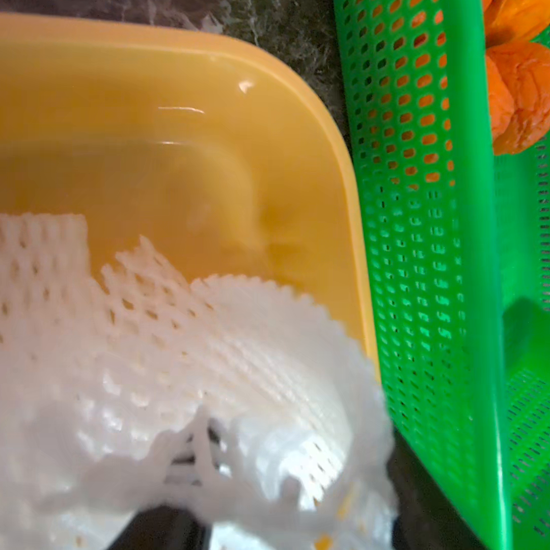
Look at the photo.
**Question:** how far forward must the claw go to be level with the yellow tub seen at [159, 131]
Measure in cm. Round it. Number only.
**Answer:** 8

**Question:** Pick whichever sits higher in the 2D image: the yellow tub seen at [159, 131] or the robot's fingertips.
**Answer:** the yellow tub seen at [159, 131]

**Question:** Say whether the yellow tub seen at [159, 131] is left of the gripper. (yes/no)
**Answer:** yes

